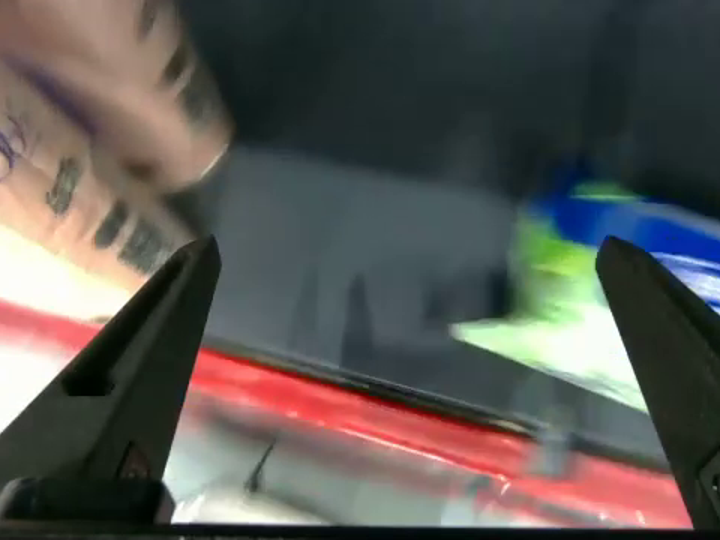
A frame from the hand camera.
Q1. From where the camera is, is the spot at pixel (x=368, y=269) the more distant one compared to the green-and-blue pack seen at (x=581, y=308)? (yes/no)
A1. yes

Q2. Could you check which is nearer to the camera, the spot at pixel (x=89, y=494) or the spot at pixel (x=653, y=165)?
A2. Of the spot at pixel (x=653, y=165) and the spot at pixel (x=89, y=494), the one nearer the lens is the spot at pixel (x=89, y=494).

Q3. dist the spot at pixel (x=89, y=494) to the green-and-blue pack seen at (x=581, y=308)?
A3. distance from the spot at pixel (x=89, y=494) to the green-and-blue pack seen at (x=581, y=308) is roughly 0.208 m

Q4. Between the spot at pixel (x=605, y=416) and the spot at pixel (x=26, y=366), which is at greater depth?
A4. Between the spot at pixel (x=605, y=416) and the spot at pixel (x=26, y=366), the one lying at greater depth is the spot at pixel (x=26, y=366).

